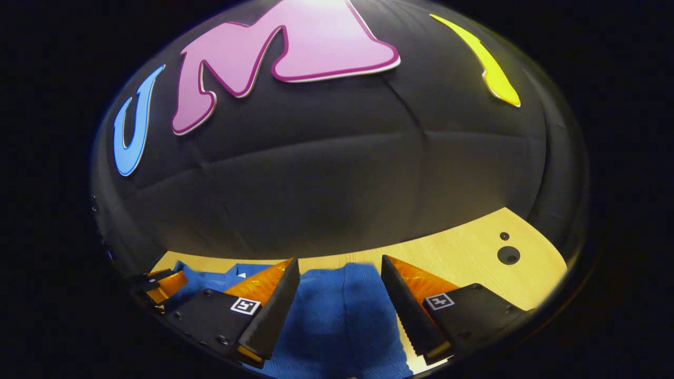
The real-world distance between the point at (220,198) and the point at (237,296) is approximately 21.4 centimeters.
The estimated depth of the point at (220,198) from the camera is 22.6 centimeters.
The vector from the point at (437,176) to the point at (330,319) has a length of 28.3 centimeters.
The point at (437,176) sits 22.8 centimeters from the camera.
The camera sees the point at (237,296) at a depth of 6.9 centimeters.
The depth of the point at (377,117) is 17.9 centimeters.
